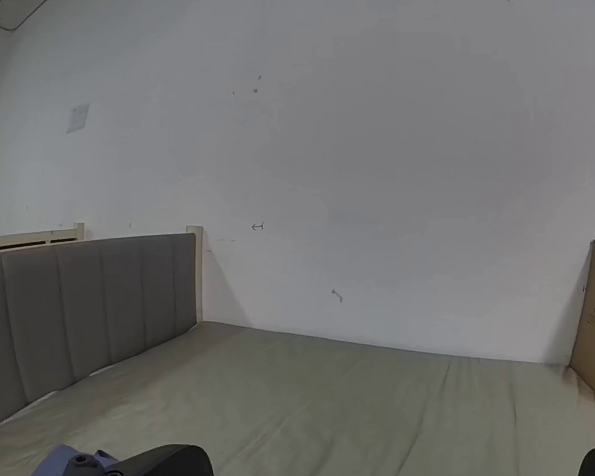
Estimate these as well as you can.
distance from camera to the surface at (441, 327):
40.6in
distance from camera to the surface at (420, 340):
41.7in
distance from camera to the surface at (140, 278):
39.7in
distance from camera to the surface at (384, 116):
43.3in
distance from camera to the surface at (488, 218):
38.4in
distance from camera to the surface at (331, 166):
46.0in
